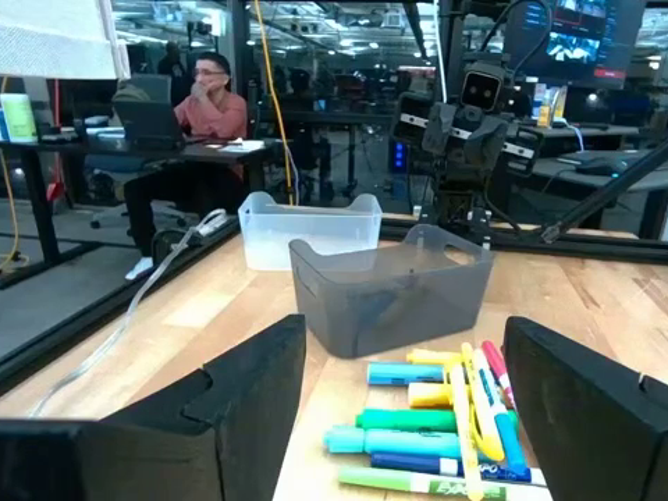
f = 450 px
Input: What's the spacing between the jaw tips and the blue marker near (x=395, y=375)?
A) 17.8 cm
B) 47.7 cm
C) 29.1 cm
Output: C
Input: Check whether the grey bin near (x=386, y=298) sits less than 22 cm away from the jaw tips.
A) Yes
B) No
Output: B
